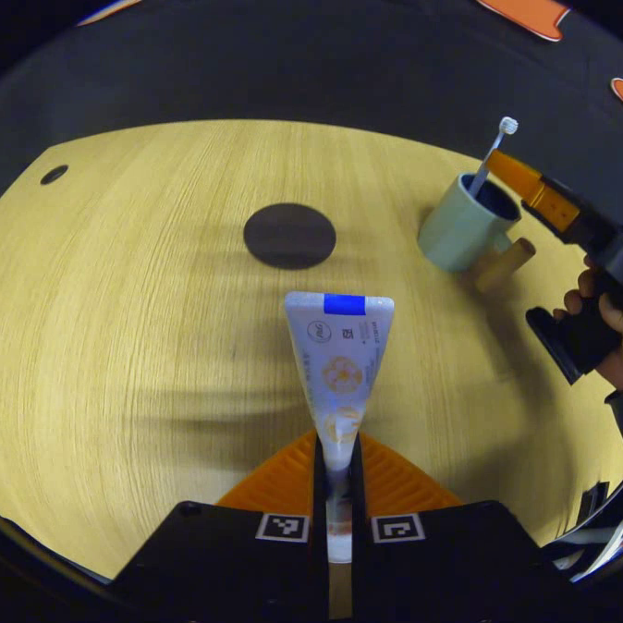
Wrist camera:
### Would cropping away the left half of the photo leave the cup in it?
yes

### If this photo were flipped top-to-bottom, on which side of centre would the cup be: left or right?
right

